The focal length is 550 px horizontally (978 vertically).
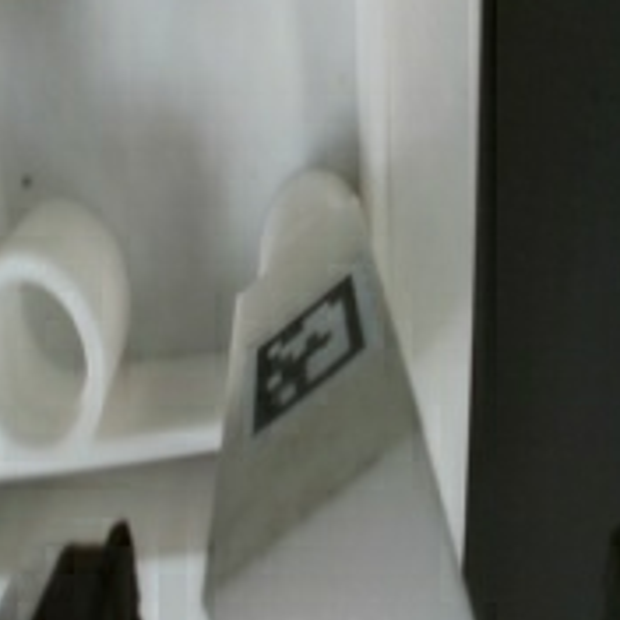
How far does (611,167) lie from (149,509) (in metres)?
0.143

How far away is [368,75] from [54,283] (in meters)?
0.078

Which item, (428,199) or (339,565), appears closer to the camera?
(339,565)

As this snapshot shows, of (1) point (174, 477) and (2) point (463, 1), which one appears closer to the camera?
(2) point (463, 1)

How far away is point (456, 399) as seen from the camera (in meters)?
0.142

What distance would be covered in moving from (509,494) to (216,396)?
0.099m

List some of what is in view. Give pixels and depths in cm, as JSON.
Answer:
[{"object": "square leg", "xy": [315, 392], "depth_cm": 9.1}]

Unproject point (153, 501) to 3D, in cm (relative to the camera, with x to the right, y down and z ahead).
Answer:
(-4.3, 3.0, 15.6)

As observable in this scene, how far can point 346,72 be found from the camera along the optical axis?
149 mm

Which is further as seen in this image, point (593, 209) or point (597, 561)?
point (597, 561)

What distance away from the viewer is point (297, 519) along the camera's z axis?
0.074 metres

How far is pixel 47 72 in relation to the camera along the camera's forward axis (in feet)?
0.477

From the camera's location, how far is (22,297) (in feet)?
0.513

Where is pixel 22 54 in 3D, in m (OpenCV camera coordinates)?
(-0.073, -0.037, 0.144)

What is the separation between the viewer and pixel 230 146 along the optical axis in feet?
0.498

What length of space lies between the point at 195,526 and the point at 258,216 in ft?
0.164

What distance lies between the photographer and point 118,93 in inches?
5.80

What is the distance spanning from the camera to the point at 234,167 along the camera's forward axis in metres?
0.153
